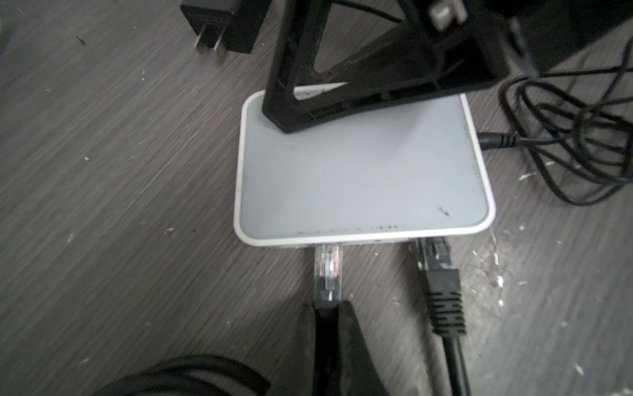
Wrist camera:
Query: Work out how far the switch seen at [360, 179] is from the camera's viewpoint.
Result: 95 millimetres
Query: Work out how far the plug seen at [328, 266] is from the camera's viewpoint.
Result: 92 millimetres
Query: Work out how far the table seen at [103, 205] is from the camera's viewpoint.
Result: 120 millimetres
Query: Work out how far the spot at pixel [311, 292] is from the camera's viewpoint.
Result: 102 millimetres
